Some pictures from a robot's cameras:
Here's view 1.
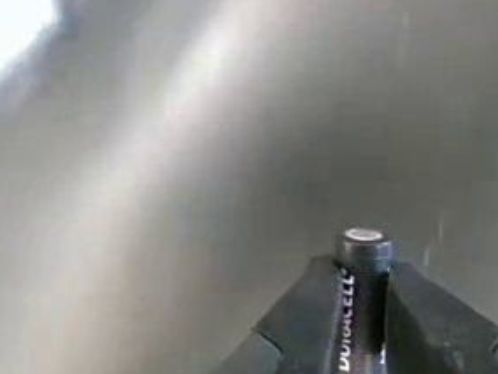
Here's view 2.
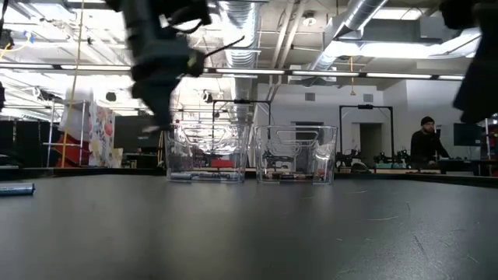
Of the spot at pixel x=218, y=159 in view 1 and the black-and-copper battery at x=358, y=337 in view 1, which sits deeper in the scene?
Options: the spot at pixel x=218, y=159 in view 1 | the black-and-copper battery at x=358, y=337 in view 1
the spot at pixel x=218, y=159 in view 1
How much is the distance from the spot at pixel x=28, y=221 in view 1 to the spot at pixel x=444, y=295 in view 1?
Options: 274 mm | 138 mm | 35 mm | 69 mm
138 mm
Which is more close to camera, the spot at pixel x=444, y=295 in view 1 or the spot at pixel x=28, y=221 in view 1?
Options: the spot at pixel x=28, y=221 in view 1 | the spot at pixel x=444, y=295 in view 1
the spot at pixel x=444, y=295 in view 1
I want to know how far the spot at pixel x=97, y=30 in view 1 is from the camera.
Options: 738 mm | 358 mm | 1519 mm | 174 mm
174 mm
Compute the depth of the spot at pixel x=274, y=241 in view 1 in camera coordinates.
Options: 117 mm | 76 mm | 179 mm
179 mm
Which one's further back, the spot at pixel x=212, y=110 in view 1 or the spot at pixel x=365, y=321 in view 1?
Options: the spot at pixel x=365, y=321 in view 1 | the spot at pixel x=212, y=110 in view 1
the spot at pixel x=212, y=110 in view 1
